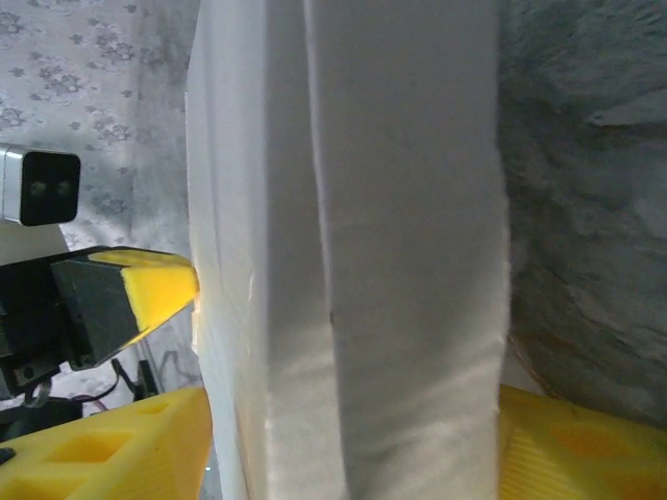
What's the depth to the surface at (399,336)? 6.4 centimetres
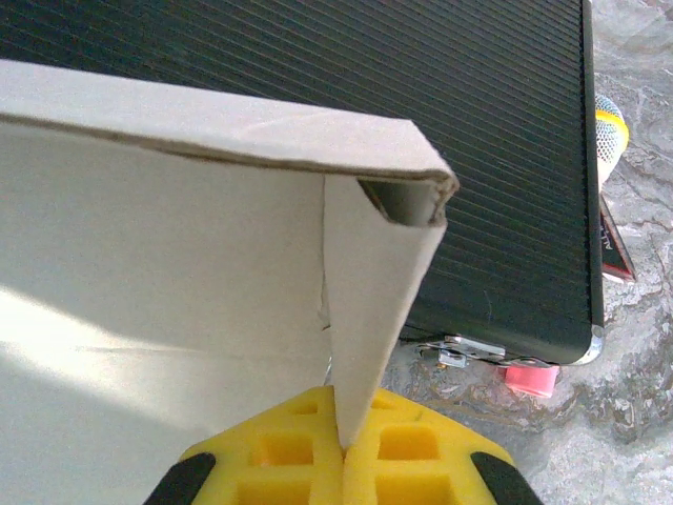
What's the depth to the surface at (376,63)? 15.4 centimetres
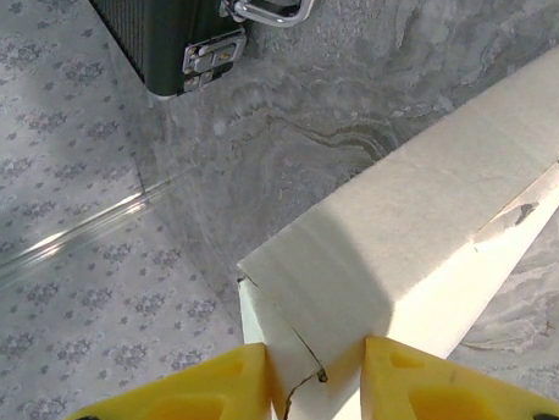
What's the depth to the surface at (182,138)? 53.7 centimetres
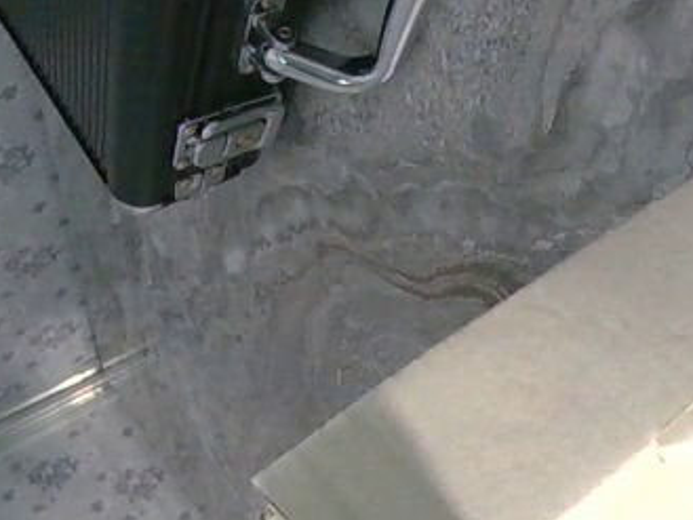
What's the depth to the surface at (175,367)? 62.8 centimetres
